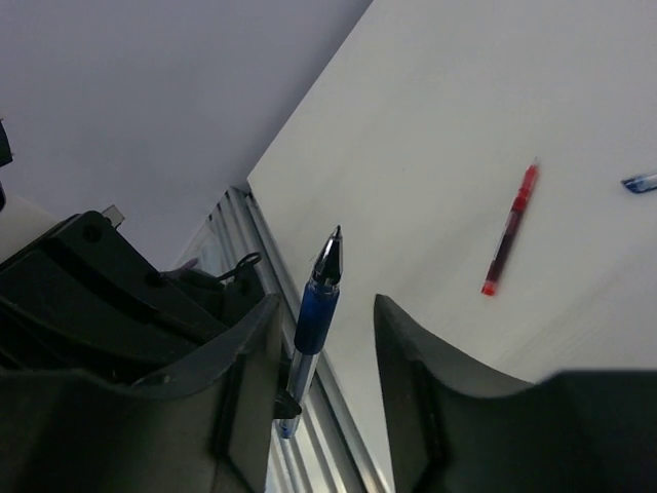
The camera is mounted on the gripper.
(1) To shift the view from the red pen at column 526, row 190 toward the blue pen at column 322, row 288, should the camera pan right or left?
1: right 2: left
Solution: 2
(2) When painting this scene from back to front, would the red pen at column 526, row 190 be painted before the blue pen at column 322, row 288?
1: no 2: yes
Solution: 2
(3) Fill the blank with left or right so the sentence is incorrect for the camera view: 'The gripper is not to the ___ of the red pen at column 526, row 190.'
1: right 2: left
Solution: 2
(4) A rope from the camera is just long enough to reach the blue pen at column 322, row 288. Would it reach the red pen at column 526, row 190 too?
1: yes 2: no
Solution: 2
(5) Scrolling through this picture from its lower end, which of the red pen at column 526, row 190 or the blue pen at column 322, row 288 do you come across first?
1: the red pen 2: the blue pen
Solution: 2
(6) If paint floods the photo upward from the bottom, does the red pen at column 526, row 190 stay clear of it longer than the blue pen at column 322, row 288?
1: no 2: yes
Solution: 2
